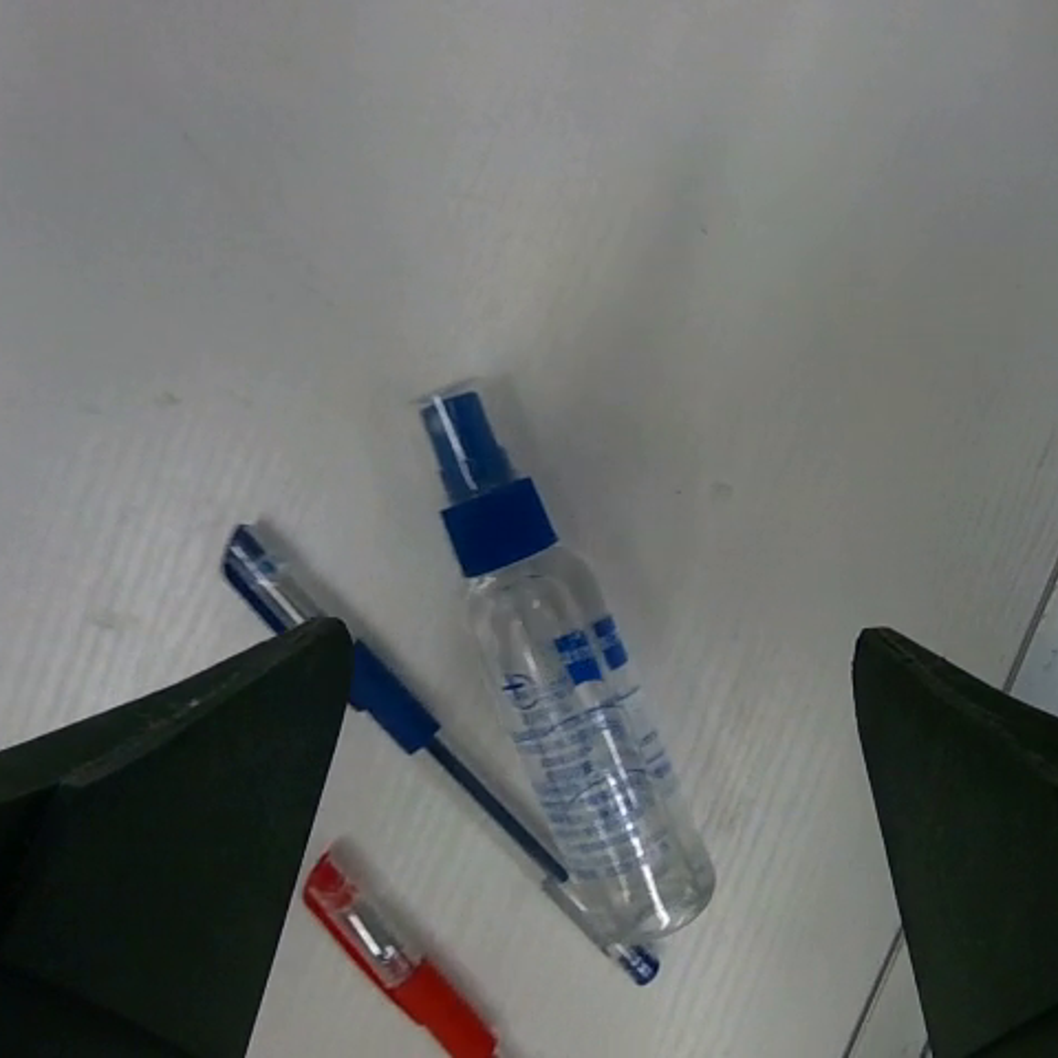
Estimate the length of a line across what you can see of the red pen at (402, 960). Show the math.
Actual size ≈ 1.3 cm
Opposite edges: (374, 984), (419, 948)
Size in the image = √((419 - 374)² + (984 - 948)²) = 58 px
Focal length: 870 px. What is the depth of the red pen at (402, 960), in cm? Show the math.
Depth = focal length · actual size / size in the image = 870 · 1.3 / 58 = 19.5 cm
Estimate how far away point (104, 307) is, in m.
0.187
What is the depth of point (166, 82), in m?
0.185
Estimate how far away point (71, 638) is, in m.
0.193
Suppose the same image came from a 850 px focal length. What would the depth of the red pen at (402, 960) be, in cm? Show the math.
Depth = focal length · actual size / size in the image = 850 · 1.3 / 58 = 19.1 cm
